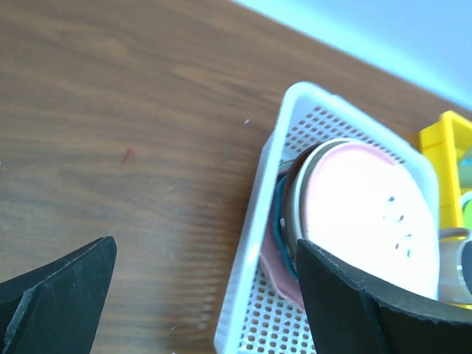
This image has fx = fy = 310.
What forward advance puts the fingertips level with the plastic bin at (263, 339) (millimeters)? Around 37 millimeters forward.
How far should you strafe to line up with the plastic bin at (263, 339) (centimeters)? It comes to 5.8 centimeters to the right.
